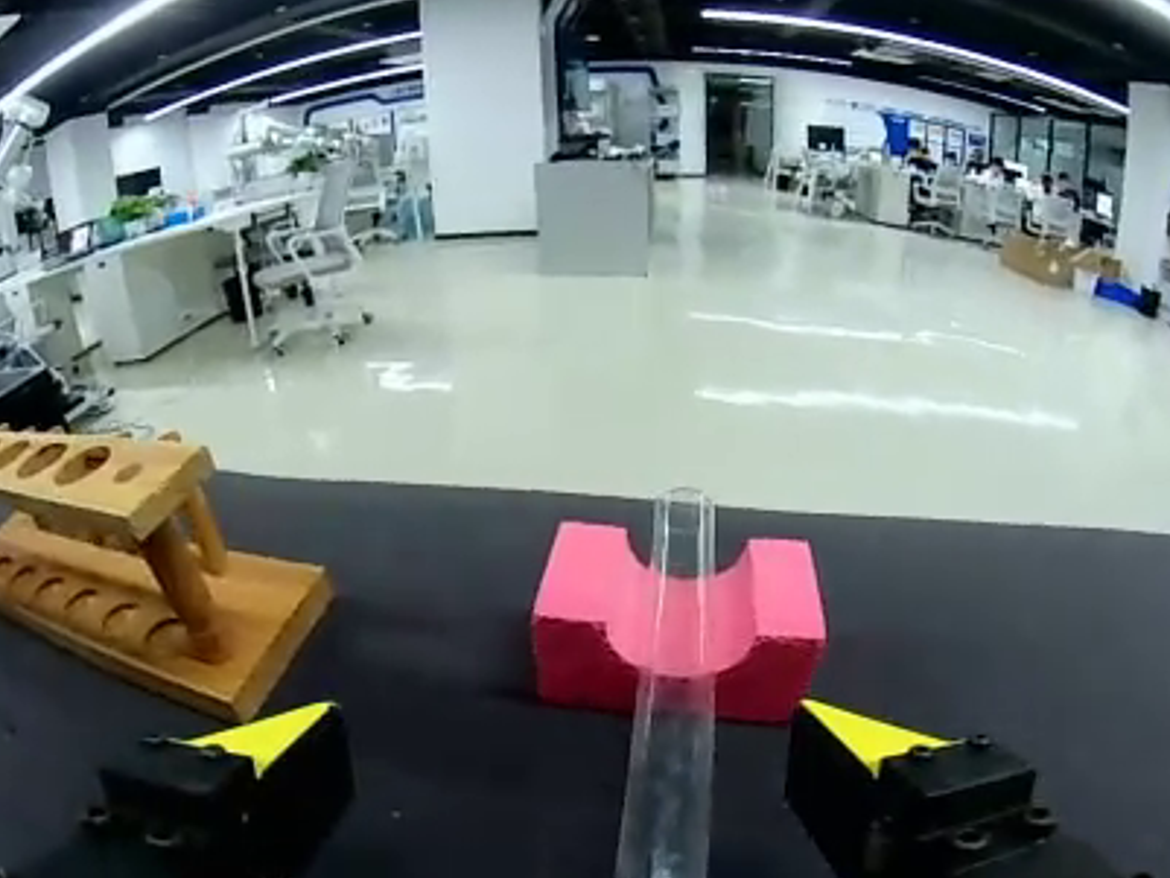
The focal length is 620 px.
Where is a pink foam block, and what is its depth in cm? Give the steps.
Position in the image: (762, 640)
Opposite edges: (535, 611), (823, 635)
Apparent span = √((823 - 535)² + (635 - 611)²) = 289 px
True span ≈ 7.7 cm
Distance from the camera = focal length × true span / apparent span = 620 × 7.7 / 289 = 16.5 cm
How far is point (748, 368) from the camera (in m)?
2.488
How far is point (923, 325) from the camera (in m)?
3.018
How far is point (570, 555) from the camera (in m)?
0.179
